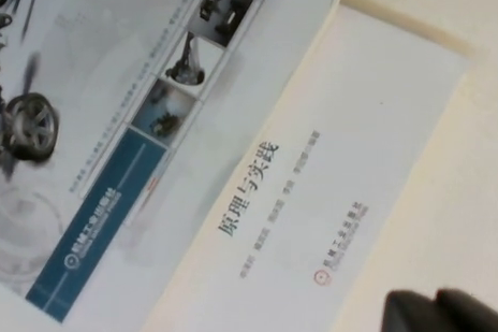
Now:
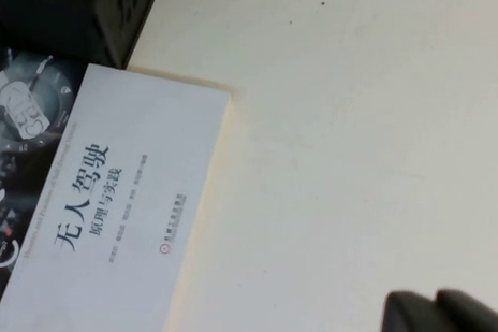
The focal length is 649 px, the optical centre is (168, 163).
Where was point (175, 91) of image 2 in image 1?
[381, 40]
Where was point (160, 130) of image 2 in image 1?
[347, 98]
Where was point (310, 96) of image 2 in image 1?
out of view
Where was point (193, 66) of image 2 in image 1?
[415, 1]
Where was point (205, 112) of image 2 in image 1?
[422, 82]
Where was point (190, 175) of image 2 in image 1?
[380, 177]
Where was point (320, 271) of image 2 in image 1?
out of view
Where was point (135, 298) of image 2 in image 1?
out of view
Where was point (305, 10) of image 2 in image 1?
out of view
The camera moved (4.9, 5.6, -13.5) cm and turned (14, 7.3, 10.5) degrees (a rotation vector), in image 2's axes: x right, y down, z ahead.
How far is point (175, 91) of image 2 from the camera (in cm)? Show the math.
Match in image 1: (381, 40)
Lens distortion: small
With the camera's turn undone = (381, 40) rotated by (-14, -7.3, -10.5) degrees = (279, 173)
Disparity in x = 279 - 175 = 104 px
Pixels from centre = 279 - 168 = 111 px
Depth = (focal length · move right - pixels from centre · move ahead) / disparity = (649 · 4.9 - 111 · (-13.5)) / 104 = (3180.1 - (-1498.5)) / 104 = 4678.6 / 104 = 45.0 cm
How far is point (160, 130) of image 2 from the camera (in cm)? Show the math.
Match in image 1: (347, 98)
Lens distortion: small
With the camera's turn undone = (347, 98) rotated by (-14, -7.3, -10.5) degrees = (261, 233)
Disparity in y = 233 - 130 = 103 px
Pixels from centre = 233 - 163 = 70 px
Depth = (focal length · move down - pixels from centre · move ahead) / disparity = (649 · 5.6 - 70 · (-13.5)) / 103 = (3634.4 - (-945)) / 103 = 4579.4 / 103 = 44.5 cm
